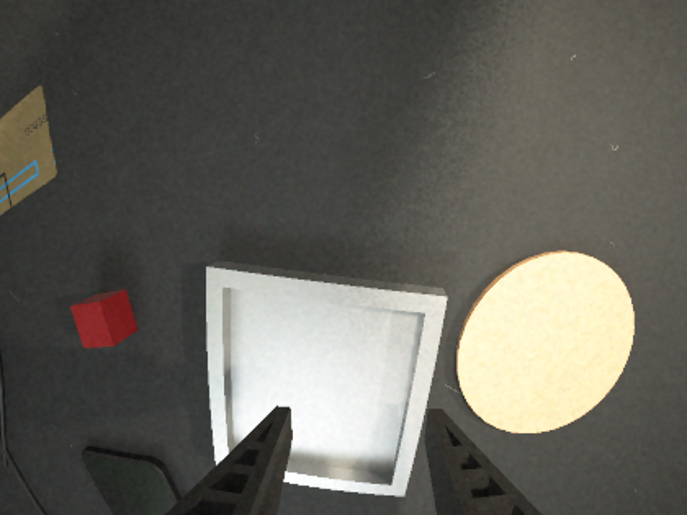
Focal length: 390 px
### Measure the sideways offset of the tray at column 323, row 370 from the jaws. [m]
0.016 m to the left.

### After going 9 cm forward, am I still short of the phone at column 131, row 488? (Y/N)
N.

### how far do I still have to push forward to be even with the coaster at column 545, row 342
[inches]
1.7 in.

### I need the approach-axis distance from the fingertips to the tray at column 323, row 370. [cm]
4.9 cm.

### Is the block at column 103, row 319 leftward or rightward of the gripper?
Left.

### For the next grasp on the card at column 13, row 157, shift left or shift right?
Left.

